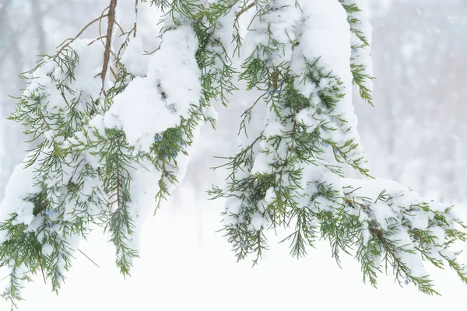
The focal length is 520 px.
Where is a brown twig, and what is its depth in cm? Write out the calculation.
Position in the image: (80, 33)
Edge pixels: (57, 53), (106, 14)
Apparent size = √((106 - 57)² + (53 - 14)²) = 63 px
Actual size ≈ 8.4 cm
Distance from the camera = focal length · actual size / apparent size = 520 · 8.4 / 63 = 69.3 cm
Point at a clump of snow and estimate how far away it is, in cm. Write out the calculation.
Position in the image: (159, 92)
Edge pixels: (127, 138), (195, 36)
Apparent size = √((195 - 127)² + (138 - 36)²) = 123 px
Actual size ≈ 13.4 cm
Distance from the camera = focal length · actual size / apparent size = 520 · 13.4 / 123 = 56.7 cm
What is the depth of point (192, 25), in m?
0.605
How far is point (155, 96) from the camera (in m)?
0.554
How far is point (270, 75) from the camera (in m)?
0.589
